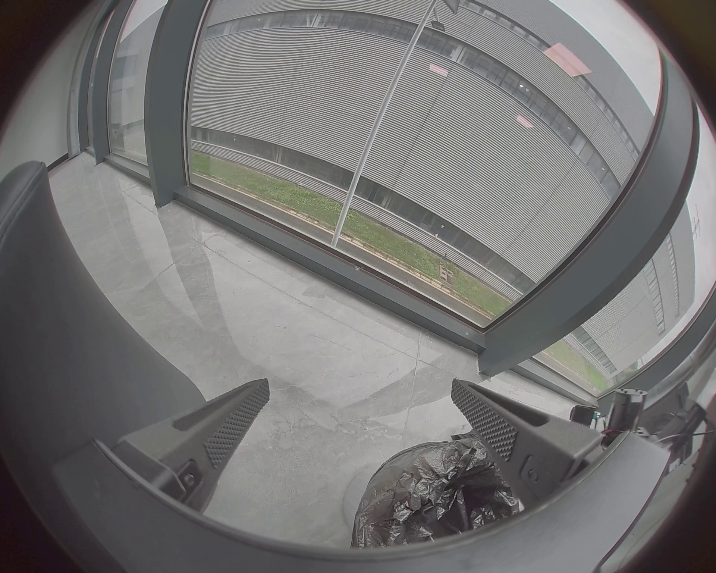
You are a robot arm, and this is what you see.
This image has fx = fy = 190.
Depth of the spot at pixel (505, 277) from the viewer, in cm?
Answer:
49.5 cm
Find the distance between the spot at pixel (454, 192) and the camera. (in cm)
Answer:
40.4 cm
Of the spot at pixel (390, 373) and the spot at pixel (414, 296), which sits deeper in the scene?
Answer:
The spot at pixel (414, 296)
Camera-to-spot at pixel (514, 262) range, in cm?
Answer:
45.6 cm
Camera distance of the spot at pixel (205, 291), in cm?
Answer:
44.0 cm
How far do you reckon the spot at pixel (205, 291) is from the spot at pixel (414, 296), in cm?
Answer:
63.8 cm
